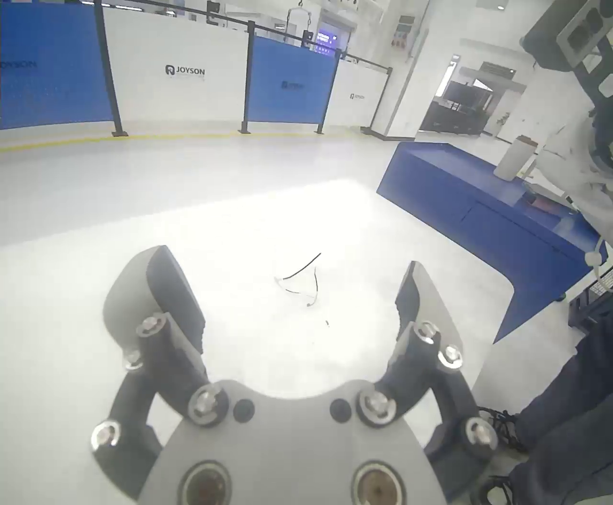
What's the camera's distance to point (166, 27)? Roughly is fine. 2.0 metres.
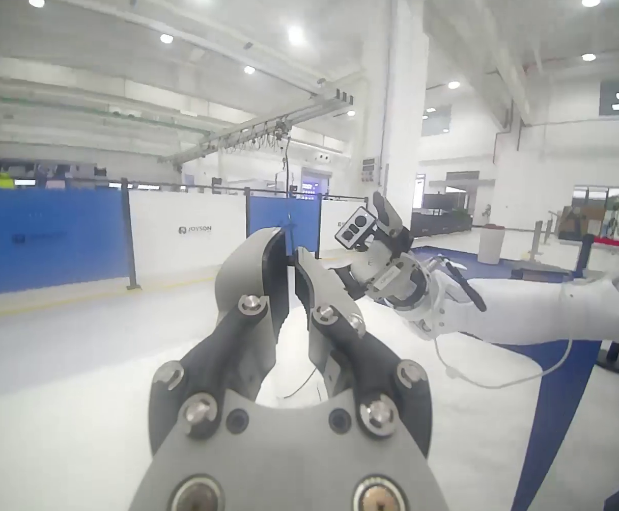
What's the camera's distance to point (277, 107)? Roughly is fine. 5.7 metres.
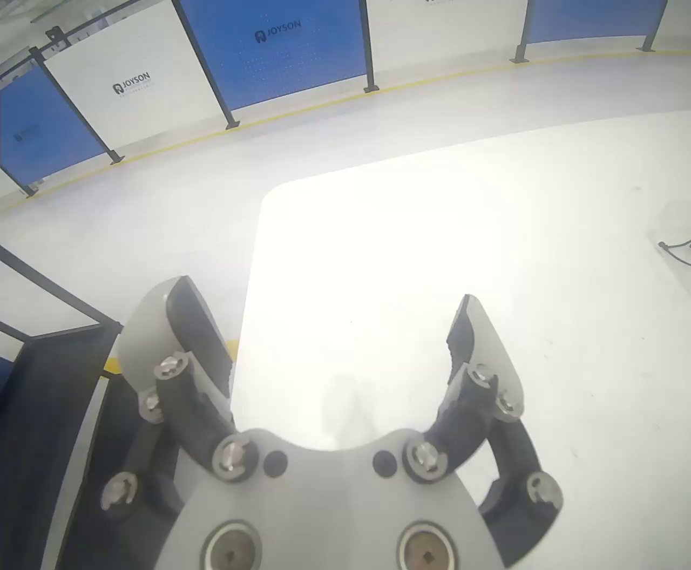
What's the camera's distance to point (480, 14)? Roughly is fine. 2.1 metres.
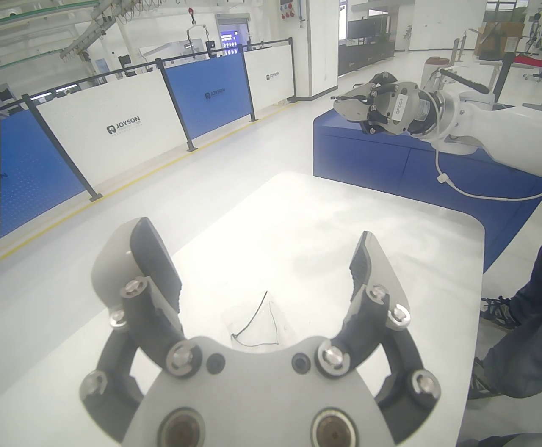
What's the camera's distance to point (170, 212)? Roughly is fine. 1.9 metres.
